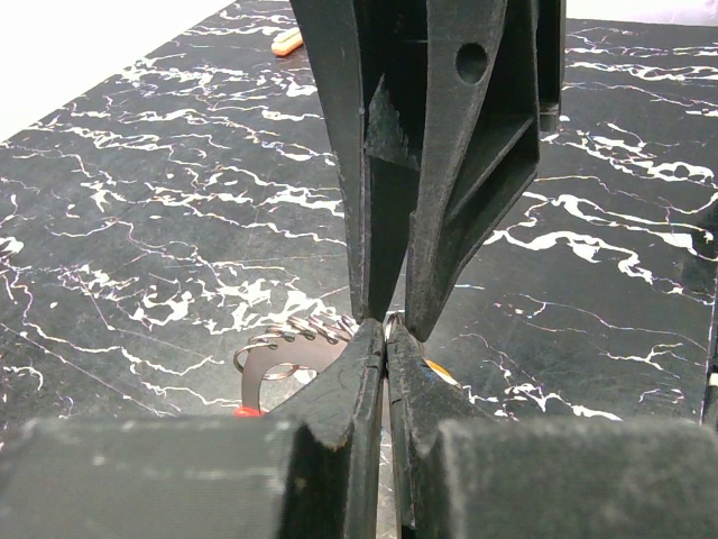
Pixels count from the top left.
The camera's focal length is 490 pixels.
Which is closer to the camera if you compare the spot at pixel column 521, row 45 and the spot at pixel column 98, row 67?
spot at pixel column 521, row 45
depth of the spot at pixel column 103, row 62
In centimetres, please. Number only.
65.6
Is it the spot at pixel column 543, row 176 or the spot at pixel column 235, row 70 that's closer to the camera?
spot at pixel column 543, row 176
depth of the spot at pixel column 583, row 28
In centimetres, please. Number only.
53.8
